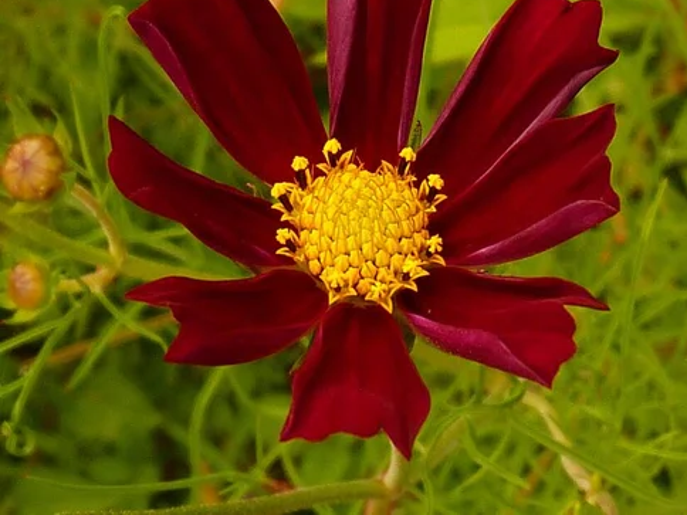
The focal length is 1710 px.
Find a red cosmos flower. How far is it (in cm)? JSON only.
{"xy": [374, 183], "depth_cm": 18.9}
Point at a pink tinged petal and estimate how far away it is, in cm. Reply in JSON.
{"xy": [232, 63], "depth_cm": 18.5}
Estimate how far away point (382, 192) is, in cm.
18.8
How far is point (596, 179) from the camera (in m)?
0.172
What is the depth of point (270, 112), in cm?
19.1
